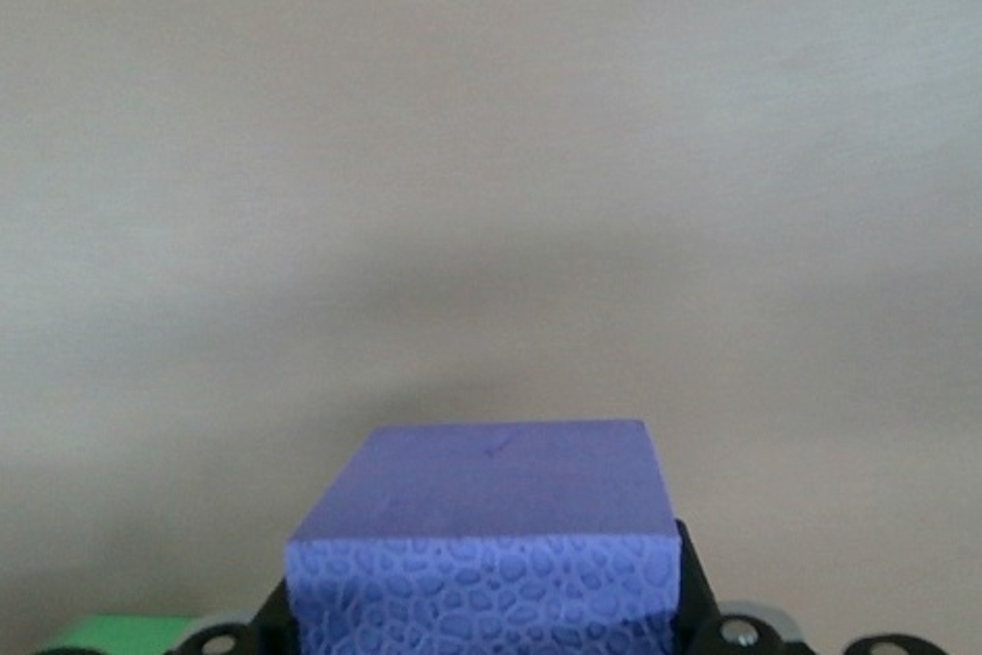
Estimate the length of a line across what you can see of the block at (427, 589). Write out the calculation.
True size ≈ 5.8 cm
Edges: (290, 589), (677, 589)
Size in the image = 677 − 290 = 387 px
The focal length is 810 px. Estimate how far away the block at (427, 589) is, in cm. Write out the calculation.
Distance = focal length × true size / size in the image = 810 × 5.8 / 387 = 12.1 cm
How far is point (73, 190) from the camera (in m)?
0.343
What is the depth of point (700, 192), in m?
0.321
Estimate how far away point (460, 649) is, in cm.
11.7
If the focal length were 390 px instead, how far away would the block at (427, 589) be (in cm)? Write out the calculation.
Distance = focal length × true size / size in the image = 390 × 5.8 / 387 = 5.8 cm
